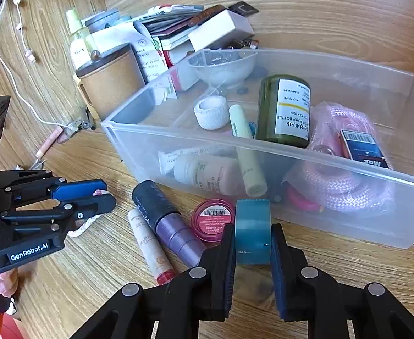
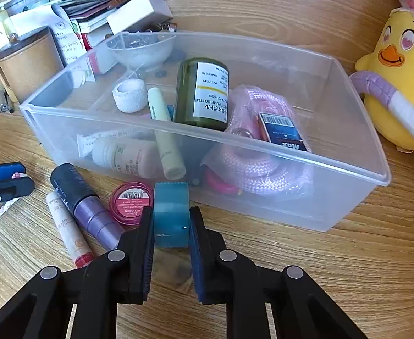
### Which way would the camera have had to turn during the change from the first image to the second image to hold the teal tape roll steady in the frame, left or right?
left

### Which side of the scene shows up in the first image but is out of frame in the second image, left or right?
left

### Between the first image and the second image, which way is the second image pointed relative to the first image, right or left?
right

